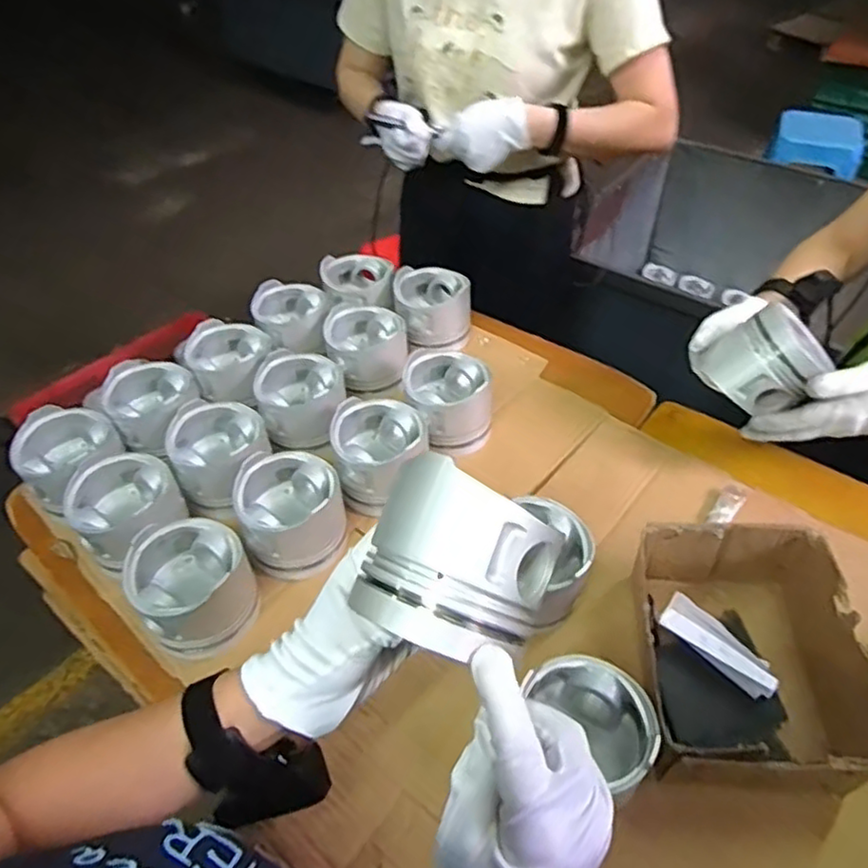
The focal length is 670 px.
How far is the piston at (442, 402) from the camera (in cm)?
80.8
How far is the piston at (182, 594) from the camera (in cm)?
62.7
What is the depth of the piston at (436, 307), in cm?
93.3
